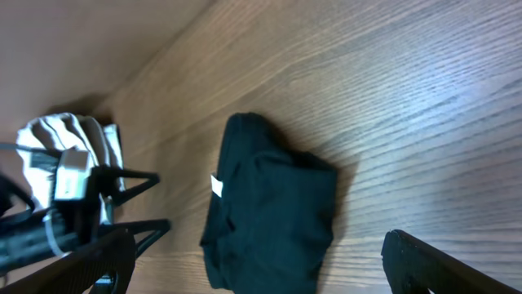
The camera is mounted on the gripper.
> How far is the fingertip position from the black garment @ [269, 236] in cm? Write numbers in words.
Twenty-one centimetres
